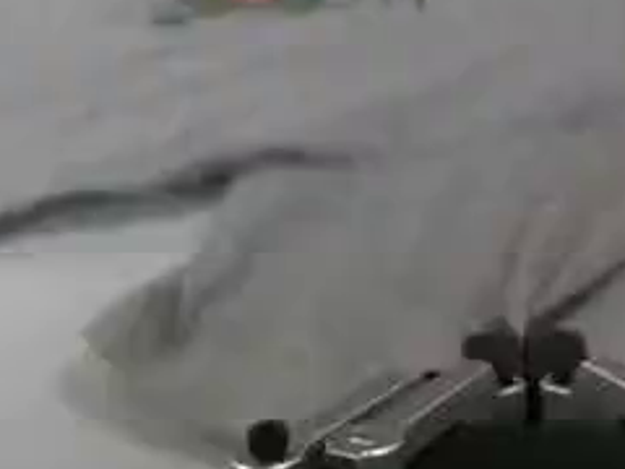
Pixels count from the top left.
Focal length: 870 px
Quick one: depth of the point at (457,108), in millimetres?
333 millimeters

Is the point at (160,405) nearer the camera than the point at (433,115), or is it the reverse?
The point at (160,405)

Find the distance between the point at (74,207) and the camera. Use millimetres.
360 millimeters

